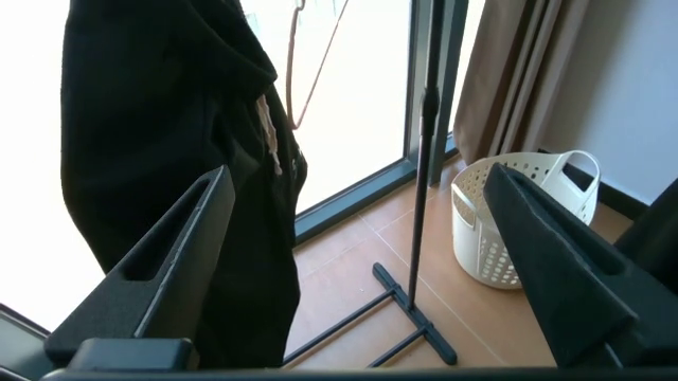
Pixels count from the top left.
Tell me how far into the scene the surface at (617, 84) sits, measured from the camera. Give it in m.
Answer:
The surface at (617, 84) appears at a camera distance of 1.169 m.
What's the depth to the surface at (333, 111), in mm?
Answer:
The surface at (333, 111) appears at a camera distance of 1273 mm.
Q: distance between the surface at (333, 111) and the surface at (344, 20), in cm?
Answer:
The distance separating the surface at (333, 111) and the surface at (344, 20) is roughly 31.0 cm.
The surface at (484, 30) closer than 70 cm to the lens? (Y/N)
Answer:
N
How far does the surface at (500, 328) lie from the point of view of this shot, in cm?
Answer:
The surface at (500, 328) appears at a camera distance of 112.3 cm.
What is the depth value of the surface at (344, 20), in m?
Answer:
Along the camera's viewing axis, the surface at (344, 20) is 1.097 m out.
